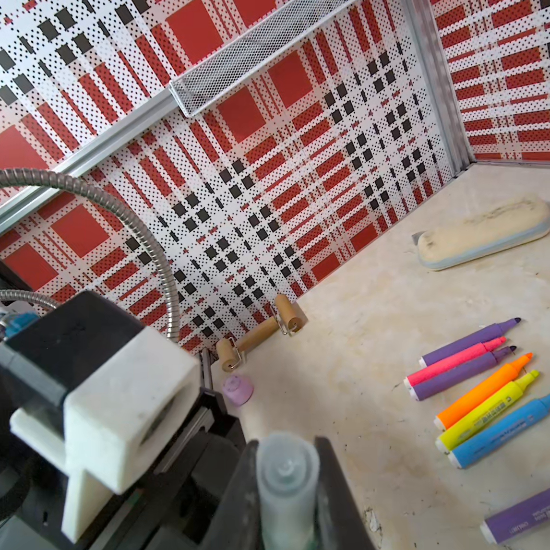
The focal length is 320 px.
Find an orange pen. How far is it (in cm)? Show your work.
Pixel: (508, 372)
Opposite edges: (436, 425), (532, 354)
Apparent size = sqrt((532 - 436)**2 + (425 - 354)**2) = 119 px
True size ~ 12.4 cm
Depth = focal length * true size / apparent size = 320 * 12.4 / 119 = 33.3 cm
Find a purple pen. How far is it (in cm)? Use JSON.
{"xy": [495, 330], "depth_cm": 38.0}
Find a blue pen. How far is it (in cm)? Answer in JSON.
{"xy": [511, 424], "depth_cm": 30.2}
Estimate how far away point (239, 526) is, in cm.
6.1
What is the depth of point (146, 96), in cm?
55.7
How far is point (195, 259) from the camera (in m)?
0.674
